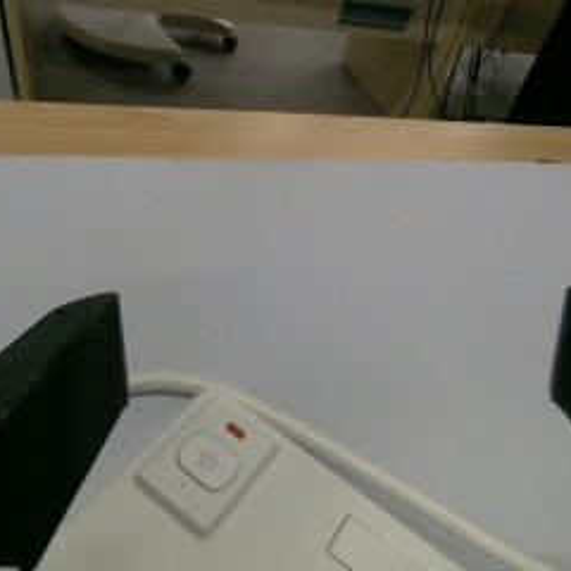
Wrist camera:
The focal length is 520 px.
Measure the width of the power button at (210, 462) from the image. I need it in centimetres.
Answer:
1.2cm
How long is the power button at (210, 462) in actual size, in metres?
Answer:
0.017m
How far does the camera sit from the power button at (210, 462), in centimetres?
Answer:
15.9cm
